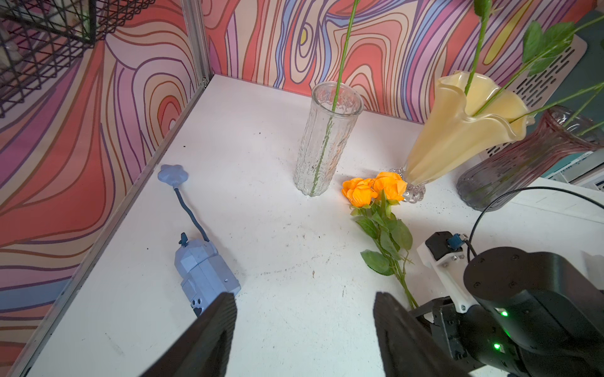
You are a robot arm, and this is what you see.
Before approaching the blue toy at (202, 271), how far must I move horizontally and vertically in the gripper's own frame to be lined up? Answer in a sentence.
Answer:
The gripper should go 0.132 m to the left and 0.131 m down.
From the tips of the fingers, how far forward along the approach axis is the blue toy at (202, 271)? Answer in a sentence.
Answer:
The fingertips would draw even with the blue toy at (202, 271) after a forward move of 0.137 m.
